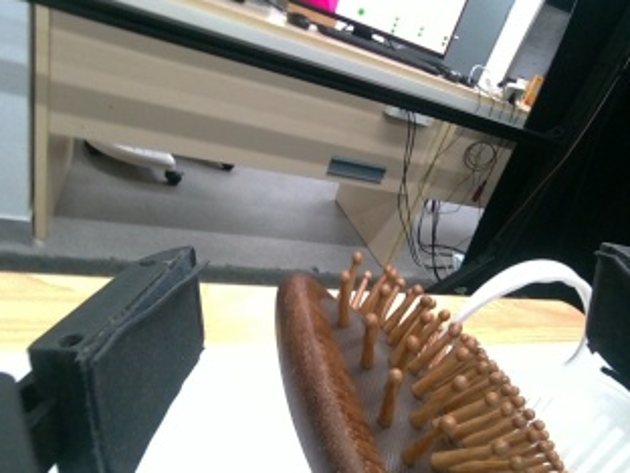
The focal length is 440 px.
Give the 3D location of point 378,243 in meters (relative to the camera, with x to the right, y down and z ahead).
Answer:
(0.259, 0.029, 1.759)

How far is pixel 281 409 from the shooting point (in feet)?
0.89

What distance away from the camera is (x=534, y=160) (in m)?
1.27

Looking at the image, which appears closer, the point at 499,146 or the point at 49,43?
the point at 49,43

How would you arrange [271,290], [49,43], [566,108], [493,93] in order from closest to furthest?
[271,290]
[49,43]
[566,108]
[493,93]

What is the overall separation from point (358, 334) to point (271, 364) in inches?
8.13

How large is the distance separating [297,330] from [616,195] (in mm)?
1511

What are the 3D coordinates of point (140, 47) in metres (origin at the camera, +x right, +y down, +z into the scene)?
(-0.425, -0.462, 1.108)

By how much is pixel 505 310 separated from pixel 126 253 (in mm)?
1156

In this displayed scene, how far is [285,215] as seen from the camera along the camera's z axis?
6.082 feet

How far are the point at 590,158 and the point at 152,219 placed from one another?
1.40 meters

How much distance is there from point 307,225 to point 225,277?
0.54m

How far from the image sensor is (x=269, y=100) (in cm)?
126.2

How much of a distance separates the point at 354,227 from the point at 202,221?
0.66m

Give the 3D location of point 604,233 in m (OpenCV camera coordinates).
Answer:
(0.904, -0.009, 1.293)

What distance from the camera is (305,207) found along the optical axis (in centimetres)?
197.2

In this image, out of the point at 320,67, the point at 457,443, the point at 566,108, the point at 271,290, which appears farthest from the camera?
the point at 566,108

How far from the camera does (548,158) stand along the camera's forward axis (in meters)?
1.25

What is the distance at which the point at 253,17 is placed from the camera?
1.12 meters

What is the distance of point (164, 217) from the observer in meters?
1.57

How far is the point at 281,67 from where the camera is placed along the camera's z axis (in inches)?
36.29

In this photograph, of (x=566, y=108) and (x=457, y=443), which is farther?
(x=566, y=108)

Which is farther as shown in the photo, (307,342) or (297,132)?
(297,132)
